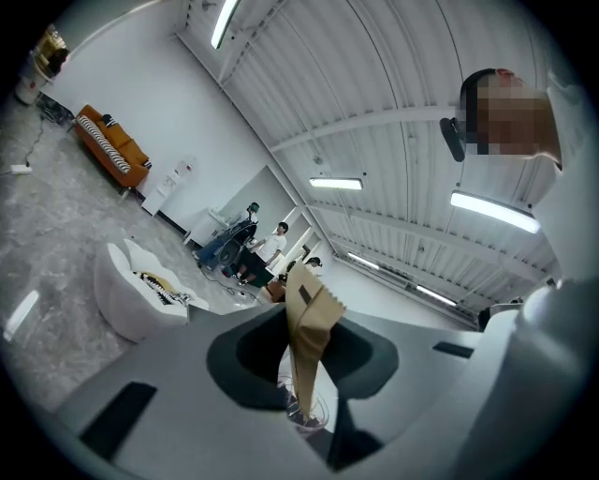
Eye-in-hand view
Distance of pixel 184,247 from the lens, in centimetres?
204.9
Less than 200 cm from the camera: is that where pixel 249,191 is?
No.
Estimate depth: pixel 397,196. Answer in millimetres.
2041
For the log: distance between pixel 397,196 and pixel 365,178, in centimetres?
62.1
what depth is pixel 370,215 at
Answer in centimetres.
285.7
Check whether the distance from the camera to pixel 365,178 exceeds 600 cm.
No.
